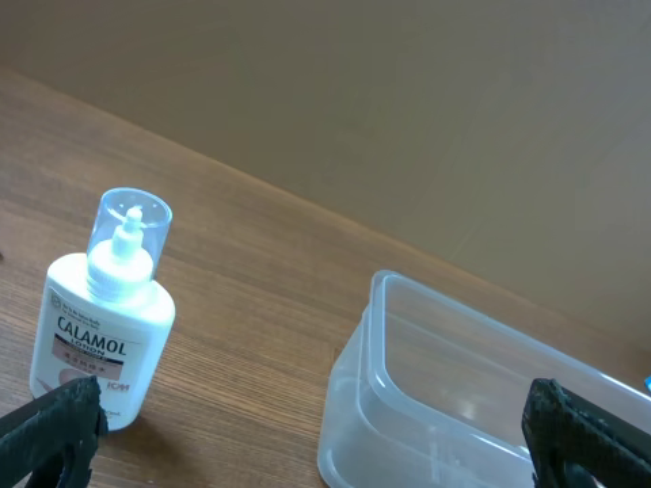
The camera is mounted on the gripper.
whats closer to the camera the spot at pixel [95, 309] or the spot at pixel [582, 87]
The spot at pixel [95, 309] is closer to the camera.
What's the as-the-crow-flies distance from the spot at pixel [563, 61] to the spot at pixel [582, 87]?
1.7 inches or so.
How much more depth does the spot at pixel [563, 61] have than the spot at pixel [178, 376]?
The spot at pixel [563, 61] is 9.3 inches farther back.
